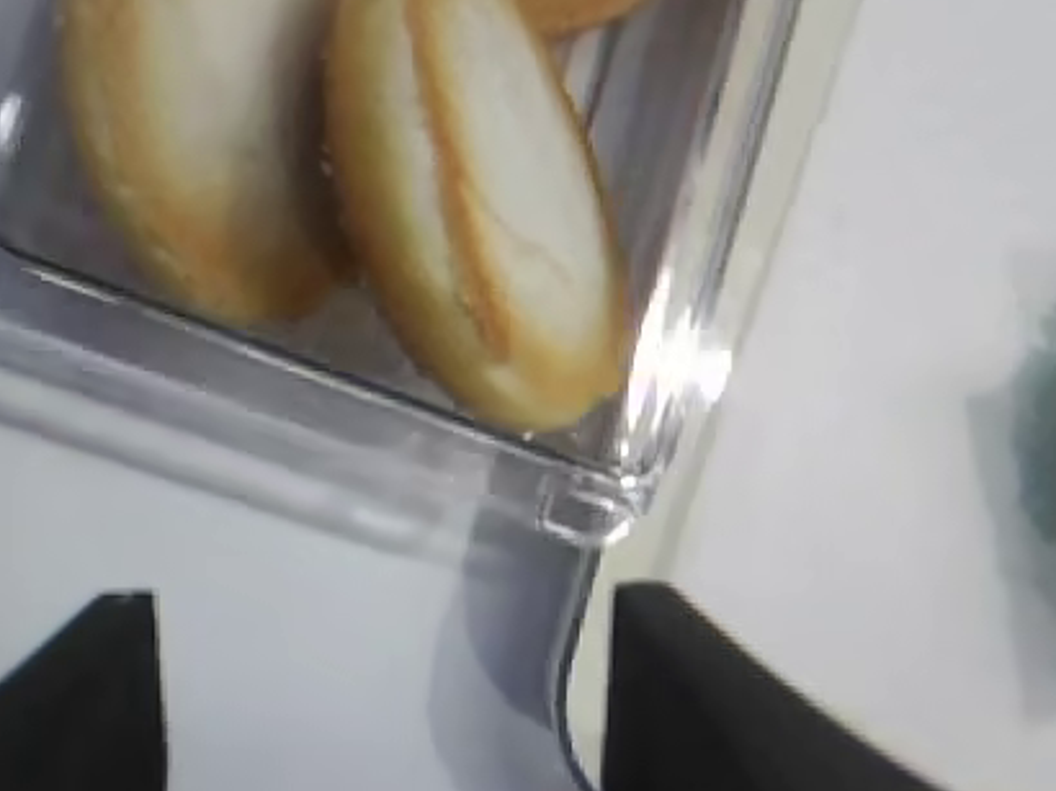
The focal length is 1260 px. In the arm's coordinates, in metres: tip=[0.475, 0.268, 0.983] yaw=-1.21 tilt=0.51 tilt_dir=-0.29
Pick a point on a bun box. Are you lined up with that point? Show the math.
Bun box: pixel (629, 483)
Spot straight below the gripper: (143, 588)
Gap right in the picture ~ 0.084 m
Gap up in the picture ~ 0.021 m
Picture right, in the arm's axes = (cos(yaw), sin(yaw)) = (cos(-1.21), sin(-1.21)) = (0.353, -0.936)
Picture up, in the arm's axes = (-sin(yaw), cos(yaw)) = (0.936, 0.353)
Move = gap right * picture right + gap up * picture up = 0.084 * (0.353, -0.936) + 0.021 * (0.936, 0.353) = (0.049, -0.071) m
Goal = tip + move = (0.475, 0.268) + (0.049, -0.071) = (0.524, 0.197) m
Length of the move = sqrt(0.049**2 + (-0.071)**2) = 0.086 m
Lined up (within 0.02 m)? 0.086 >= 0.02, so no
